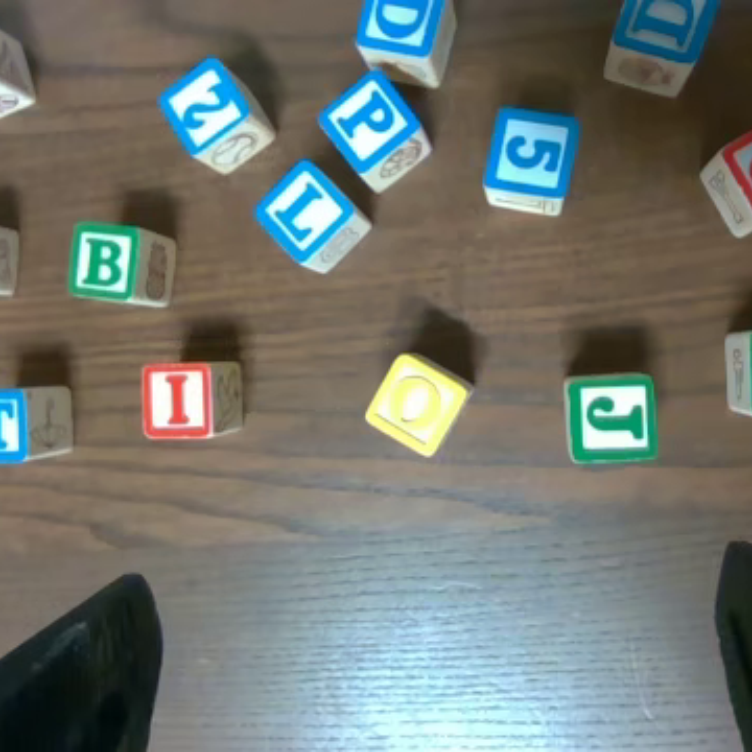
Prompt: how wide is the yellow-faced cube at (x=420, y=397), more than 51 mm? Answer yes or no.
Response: no

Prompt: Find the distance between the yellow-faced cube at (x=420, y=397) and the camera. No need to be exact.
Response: 0.25 m

